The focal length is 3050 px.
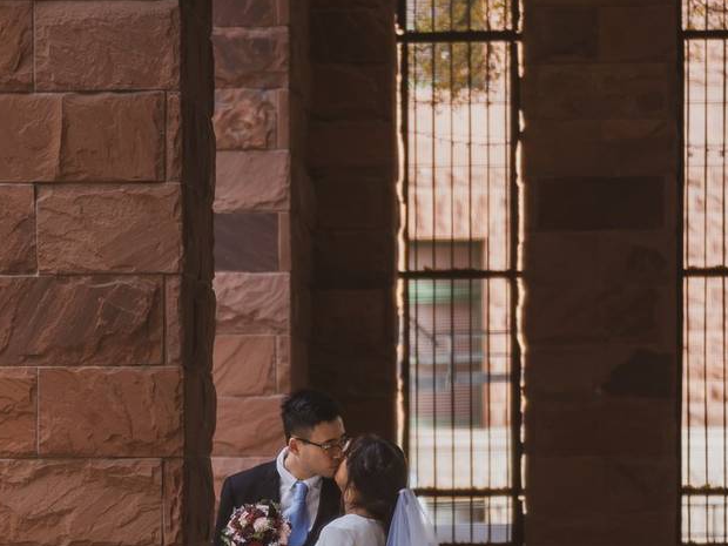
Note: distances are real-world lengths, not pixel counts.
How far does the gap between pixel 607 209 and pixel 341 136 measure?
157 cm

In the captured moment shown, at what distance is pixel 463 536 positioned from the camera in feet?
58.1

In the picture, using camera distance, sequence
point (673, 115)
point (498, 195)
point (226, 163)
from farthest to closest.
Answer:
point (498, 195) > point (673, 115) > point (226, 163)

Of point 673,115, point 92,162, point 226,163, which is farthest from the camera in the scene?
point 673,115

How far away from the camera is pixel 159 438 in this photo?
8.67m

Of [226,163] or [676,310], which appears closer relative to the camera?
[226,163]

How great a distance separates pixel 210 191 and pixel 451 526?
842cm

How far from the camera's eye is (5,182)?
863 cm

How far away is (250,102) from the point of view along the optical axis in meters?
14.5

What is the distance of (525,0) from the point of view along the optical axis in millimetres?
17576

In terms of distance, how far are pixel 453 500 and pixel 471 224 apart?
1625 millimetres

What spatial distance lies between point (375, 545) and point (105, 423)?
106 cm

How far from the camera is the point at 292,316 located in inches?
586

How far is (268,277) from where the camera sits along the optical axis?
47.9 ft

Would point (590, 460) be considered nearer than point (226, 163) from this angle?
No

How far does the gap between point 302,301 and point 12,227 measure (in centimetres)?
755

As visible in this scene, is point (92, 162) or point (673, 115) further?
point (673, 115)

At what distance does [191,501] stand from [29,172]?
1078 mm

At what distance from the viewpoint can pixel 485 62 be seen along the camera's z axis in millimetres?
17889

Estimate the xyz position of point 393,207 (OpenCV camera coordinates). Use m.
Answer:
(0.17, -0.38, 17.49)

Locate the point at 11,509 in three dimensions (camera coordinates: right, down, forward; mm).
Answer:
(-1003, 671, 8653)

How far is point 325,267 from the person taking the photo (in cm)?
1745

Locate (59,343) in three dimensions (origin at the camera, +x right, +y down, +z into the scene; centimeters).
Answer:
(-87, 20, 865)
